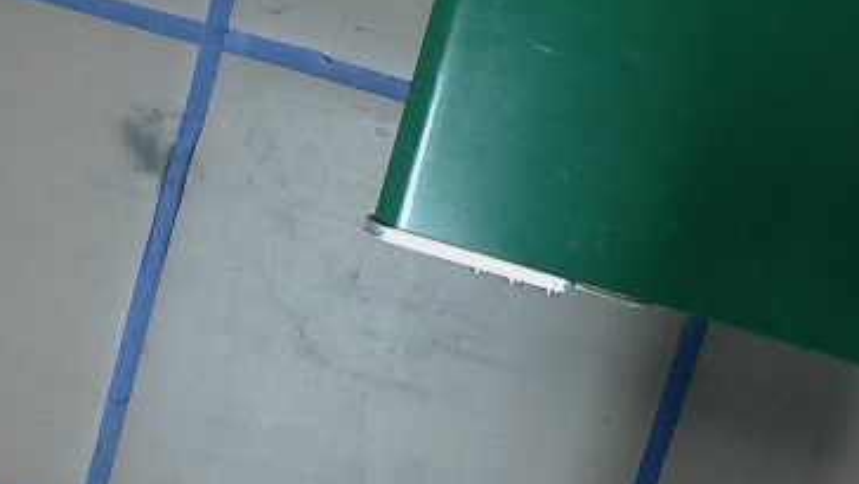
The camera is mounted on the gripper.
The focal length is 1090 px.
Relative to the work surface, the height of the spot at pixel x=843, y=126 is 7.1 cm.
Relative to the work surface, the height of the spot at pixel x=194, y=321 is 0.0 cm.
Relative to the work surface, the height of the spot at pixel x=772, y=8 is 7.1 cm.
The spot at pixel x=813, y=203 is 7.2 cm above the work surface.
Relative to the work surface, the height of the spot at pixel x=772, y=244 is 7.2 cm.
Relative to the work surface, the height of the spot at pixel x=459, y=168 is 7.2 cm.
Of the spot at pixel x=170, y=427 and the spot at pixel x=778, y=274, the spot at pixel x=170, y=427 is lower.
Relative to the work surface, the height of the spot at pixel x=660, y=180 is 7.2 cm.
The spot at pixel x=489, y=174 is 7.2 cm above the work surface.
